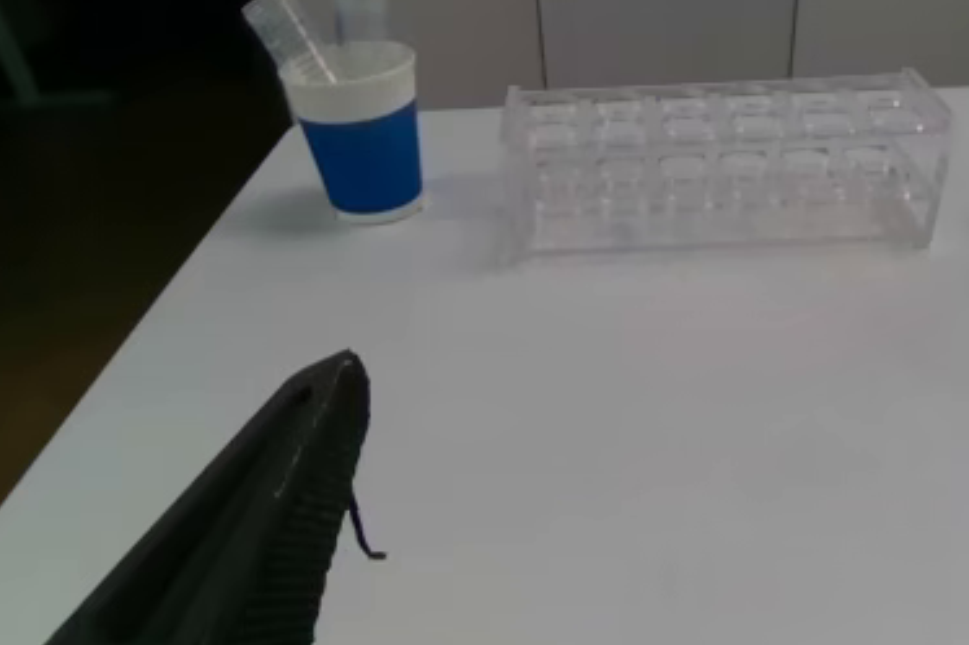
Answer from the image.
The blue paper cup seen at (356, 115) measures 63 mm across.
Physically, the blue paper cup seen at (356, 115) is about 103 mm in length.
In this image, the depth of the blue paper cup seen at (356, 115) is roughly 473 mm.
